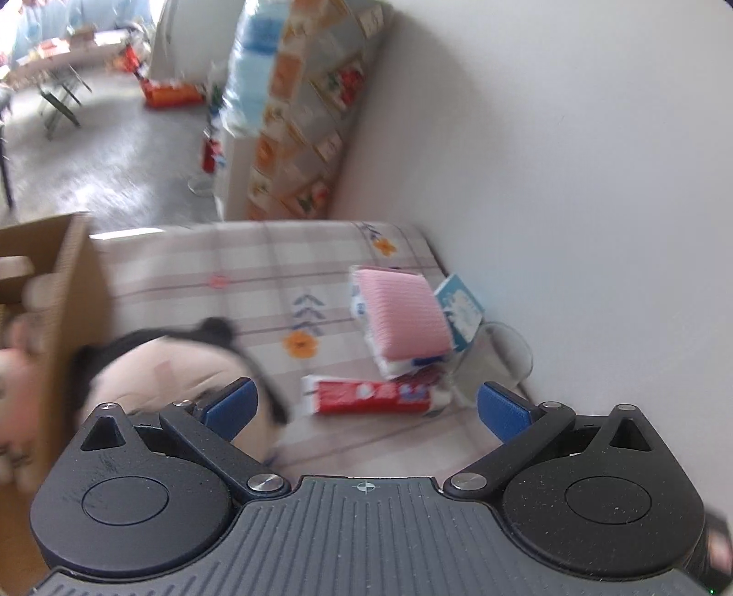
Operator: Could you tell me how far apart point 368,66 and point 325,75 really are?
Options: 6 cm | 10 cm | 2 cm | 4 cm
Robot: 10 cm
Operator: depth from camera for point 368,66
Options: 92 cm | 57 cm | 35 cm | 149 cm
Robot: 57 cm
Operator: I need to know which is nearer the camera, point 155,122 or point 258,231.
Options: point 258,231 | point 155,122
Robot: point 258,231
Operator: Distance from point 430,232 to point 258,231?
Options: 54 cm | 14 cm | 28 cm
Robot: 28 cm
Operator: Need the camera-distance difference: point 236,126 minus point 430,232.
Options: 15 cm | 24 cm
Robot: 24 cm
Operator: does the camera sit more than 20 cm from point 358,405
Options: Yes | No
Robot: Yes
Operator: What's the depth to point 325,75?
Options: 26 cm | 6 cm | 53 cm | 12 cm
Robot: 53 cm
